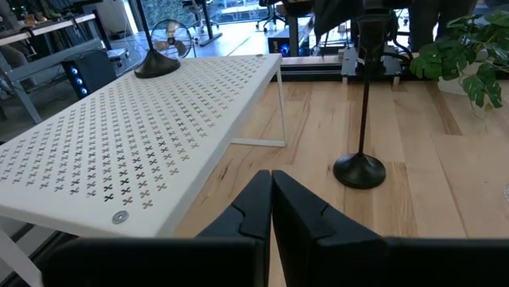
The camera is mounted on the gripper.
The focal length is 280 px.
Is the white platform at (x=122, y=154) lost if only the right half of the frame is kept? yes
Counting pixel columns from the left edge, does the white platform at (x=122, y=154) come before the middle column? yes
